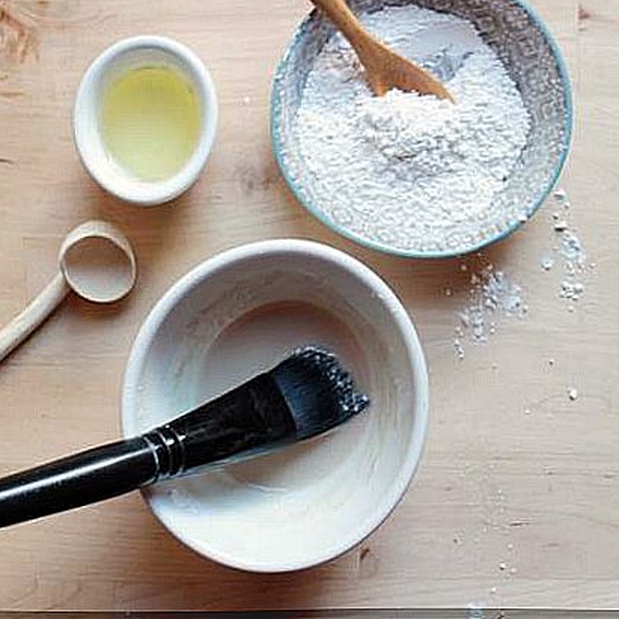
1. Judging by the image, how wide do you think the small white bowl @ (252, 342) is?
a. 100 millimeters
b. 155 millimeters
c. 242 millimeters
a.
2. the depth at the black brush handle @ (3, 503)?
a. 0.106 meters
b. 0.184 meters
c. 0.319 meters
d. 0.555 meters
d.
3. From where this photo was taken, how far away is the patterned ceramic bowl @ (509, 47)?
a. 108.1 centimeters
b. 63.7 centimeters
b.
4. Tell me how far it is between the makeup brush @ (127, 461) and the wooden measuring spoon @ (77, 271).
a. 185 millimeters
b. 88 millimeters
b.
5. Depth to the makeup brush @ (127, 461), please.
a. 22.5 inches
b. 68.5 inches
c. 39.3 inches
a.
